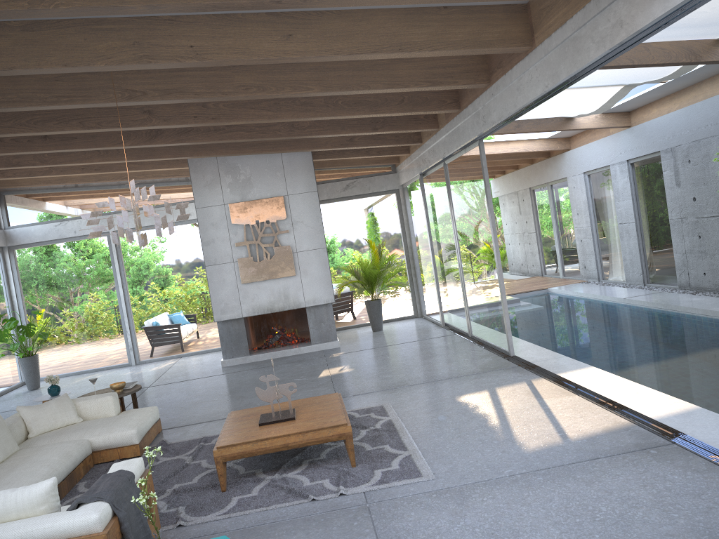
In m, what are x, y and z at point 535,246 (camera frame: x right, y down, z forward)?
(4.89, -0.63, 17.31)

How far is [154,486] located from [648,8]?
16.0 feet

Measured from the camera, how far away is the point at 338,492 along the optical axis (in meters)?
4.30

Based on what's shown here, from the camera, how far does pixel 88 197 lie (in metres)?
12.2

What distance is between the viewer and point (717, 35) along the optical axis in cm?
738

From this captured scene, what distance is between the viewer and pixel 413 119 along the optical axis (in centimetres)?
884

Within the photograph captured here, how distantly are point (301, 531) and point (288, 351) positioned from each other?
6.76 metres

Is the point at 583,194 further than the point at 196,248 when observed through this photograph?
Yes

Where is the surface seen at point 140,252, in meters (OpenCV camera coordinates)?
(-4.33, -0.34, 12.32)

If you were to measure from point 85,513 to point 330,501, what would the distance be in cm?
159

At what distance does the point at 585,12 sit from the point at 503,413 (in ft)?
10.9

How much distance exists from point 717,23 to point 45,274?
11671mm

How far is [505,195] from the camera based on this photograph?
19057 mm

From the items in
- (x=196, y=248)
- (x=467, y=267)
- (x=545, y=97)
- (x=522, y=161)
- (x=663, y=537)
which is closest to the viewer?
(x=663, y=537)

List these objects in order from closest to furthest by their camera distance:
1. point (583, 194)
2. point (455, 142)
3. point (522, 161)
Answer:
point (455, 142) < point (583, 194) < point (522, 161)

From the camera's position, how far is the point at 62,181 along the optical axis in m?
11.6

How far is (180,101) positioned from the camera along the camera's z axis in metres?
6.30

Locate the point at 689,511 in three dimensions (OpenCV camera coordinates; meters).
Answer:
(1.77, 1.30, 3.34)

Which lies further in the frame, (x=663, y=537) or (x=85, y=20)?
(x=85, y=20)

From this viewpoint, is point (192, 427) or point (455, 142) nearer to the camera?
point (192, 427)

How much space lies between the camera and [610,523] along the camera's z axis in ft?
10.9

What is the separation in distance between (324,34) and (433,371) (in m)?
4.22

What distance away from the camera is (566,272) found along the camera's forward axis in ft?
51.7
